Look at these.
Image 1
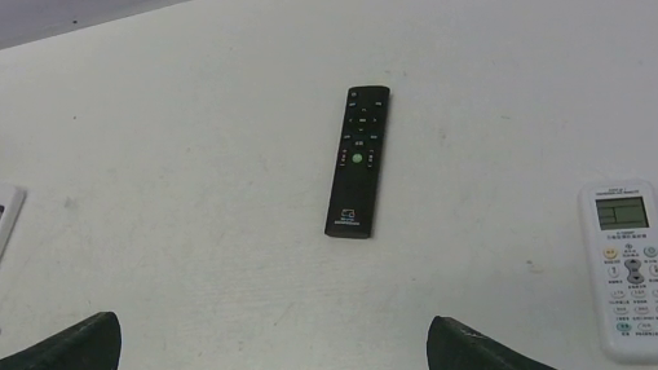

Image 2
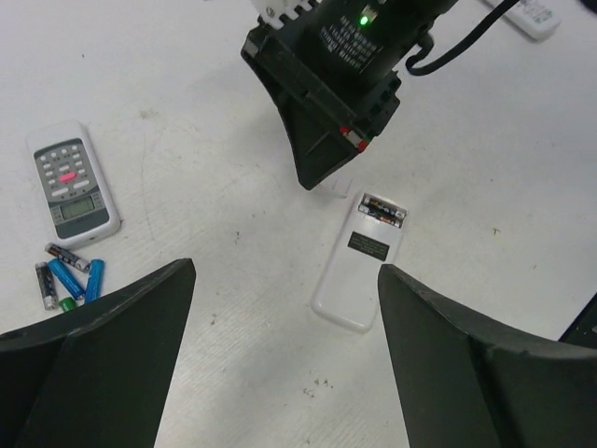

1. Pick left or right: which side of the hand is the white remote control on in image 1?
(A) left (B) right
(B) right
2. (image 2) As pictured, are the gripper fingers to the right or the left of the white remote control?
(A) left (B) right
(B) right
